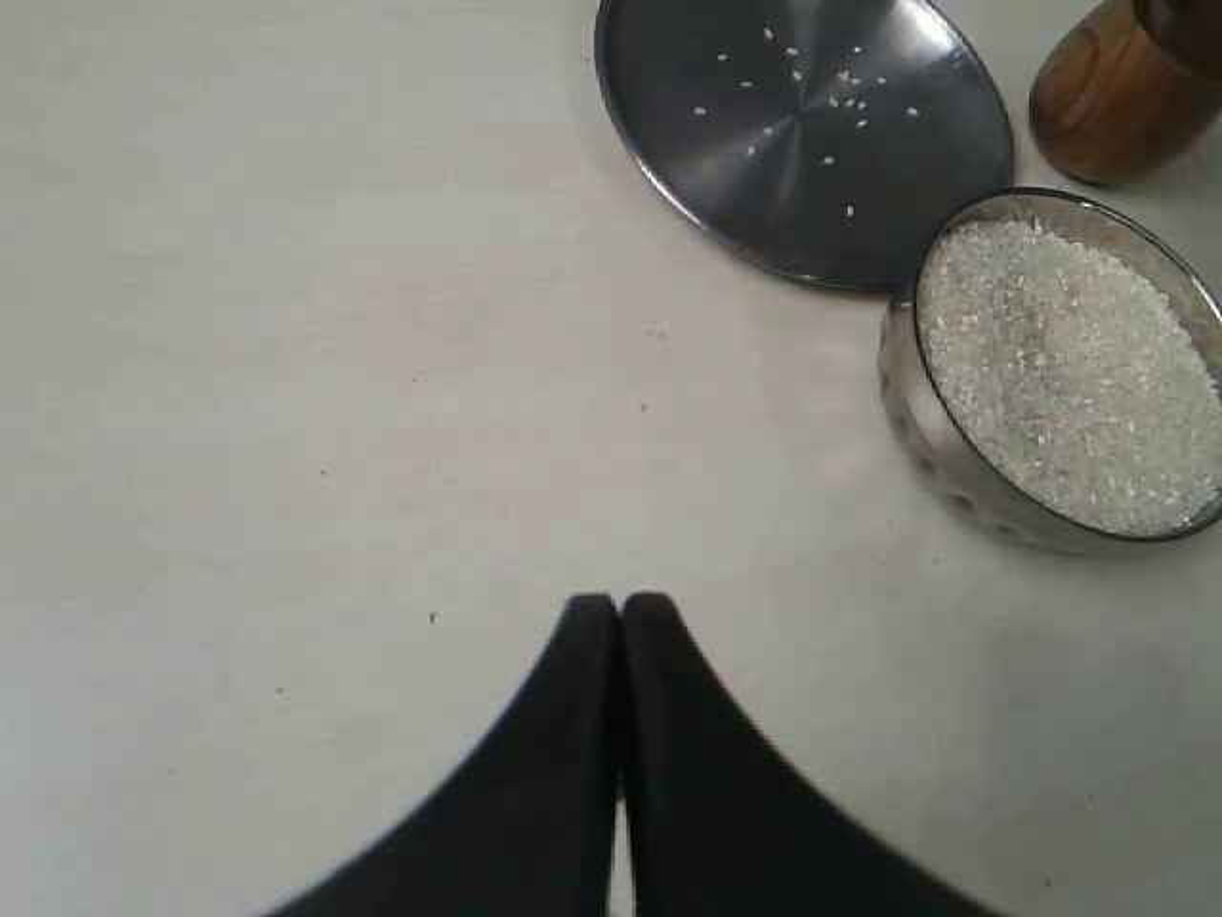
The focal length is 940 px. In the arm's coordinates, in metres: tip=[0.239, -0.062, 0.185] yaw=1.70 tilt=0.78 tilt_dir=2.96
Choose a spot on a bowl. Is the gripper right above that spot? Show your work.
Bowl: at (957, 469)
Where the gripper would land: (434, 737)
Offset right in the image ≈ 0.165 m
Offset up in the image ≈ 0.087 m
Image right, in the arm's axes = (cos(yaw), sin(yaw)) = (cos(1.70), sin(1.70)) = (-0.129, 0.992)
Image up, in the arm's axes = (-sin(yaw), cos(yaw)) = (-0.992, -0.129)
Move = offset right × image right + offset up × image up = 0.165 × (-0.129, 0.992) + 0.087 × (-0.992, -0.129) = (-0.108, 0.152) m
Target = tip + move = (0.239, -0.062) + (-0.108, 0.152) = (0.131, 0.090) m
Length of the move = √((-0.108)² + 0.152²) = 0.186 m
Lined up (within 0.02 m)? 0.186 ≥ 0.02, so no
